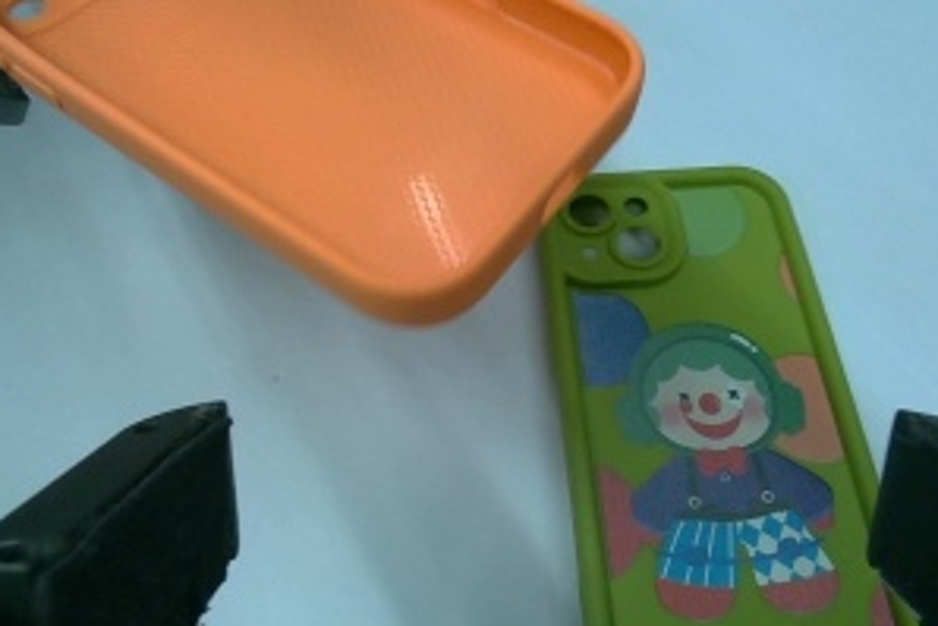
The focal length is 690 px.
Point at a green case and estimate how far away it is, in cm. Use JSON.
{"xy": [747, 621], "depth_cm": 15.4}
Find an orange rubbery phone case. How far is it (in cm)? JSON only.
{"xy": [385, 130], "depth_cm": 13.3}
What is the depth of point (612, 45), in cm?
13.0
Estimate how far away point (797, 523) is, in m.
0.163
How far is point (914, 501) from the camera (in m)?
0.083
